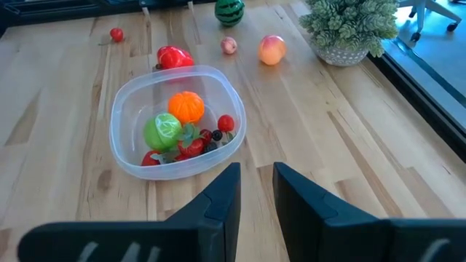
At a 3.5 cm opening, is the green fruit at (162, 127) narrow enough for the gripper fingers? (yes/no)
no
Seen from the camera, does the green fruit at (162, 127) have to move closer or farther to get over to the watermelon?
farther
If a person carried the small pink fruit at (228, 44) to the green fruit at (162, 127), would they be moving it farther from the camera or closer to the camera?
closer
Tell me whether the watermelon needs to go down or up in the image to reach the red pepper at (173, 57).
down
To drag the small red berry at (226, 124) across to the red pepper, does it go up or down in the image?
up
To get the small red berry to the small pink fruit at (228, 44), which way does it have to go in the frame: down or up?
up
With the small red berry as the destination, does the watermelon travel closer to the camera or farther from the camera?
closer
